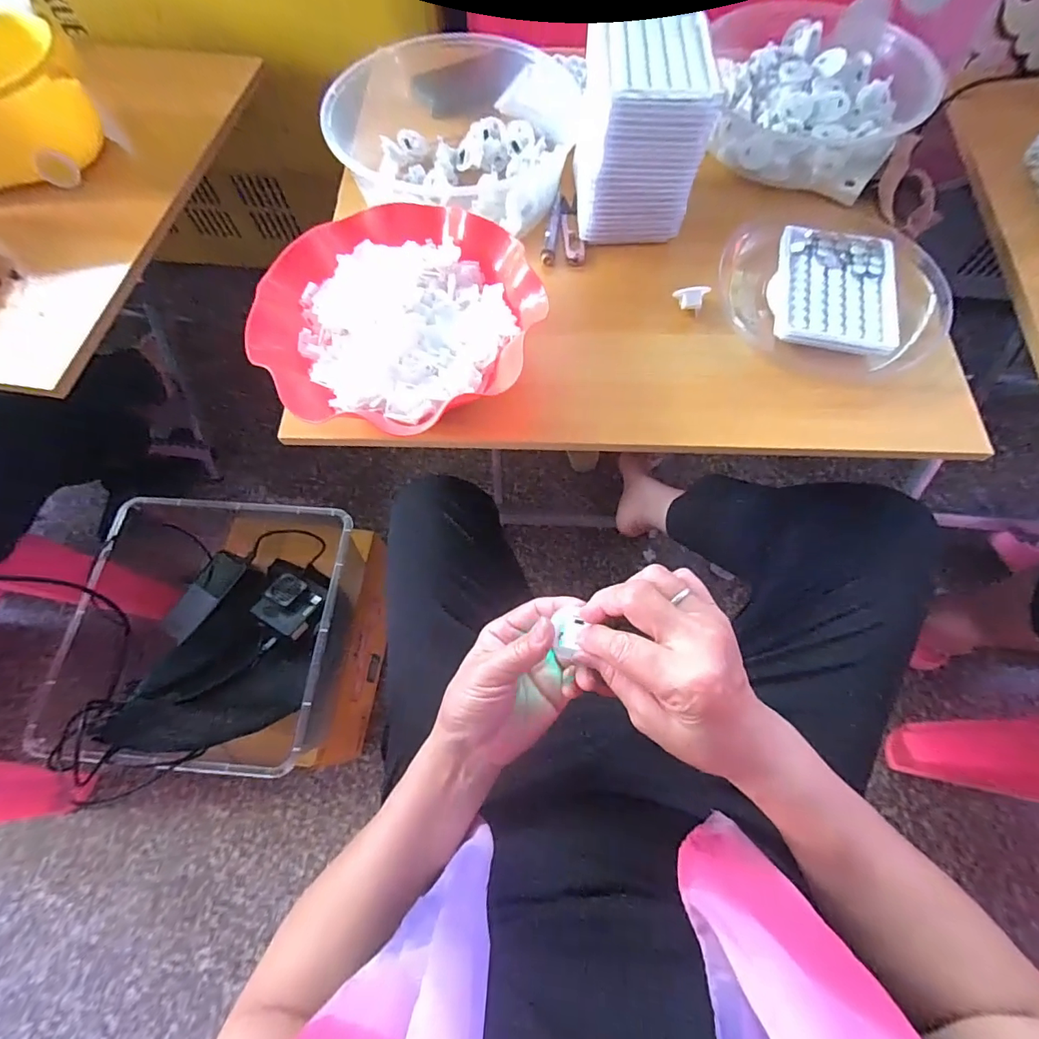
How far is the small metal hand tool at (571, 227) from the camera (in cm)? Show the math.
Edge pixels: (564, 197), (576, 266)
Actual size across the line of sight ≈ 7.3 cm
Apparent size = √((576 - 564)² + (266 - 197)²) = 70 px
Focal length ≈ 480 px
Distance = focal length × actual size / apparent size = 480 × 7.3 / 70 = 50.1 cm
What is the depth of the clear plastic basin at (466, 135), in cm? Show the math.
Edge pixels: (319, 127), (577, 127)
Actual size across the line of sight ≈ 27.0 cm
Apparent size = 577 - 319 = 258 px
Distance = focal length × actual size / apparent size = 480 × 27.0 / 258 = 50.2 cm
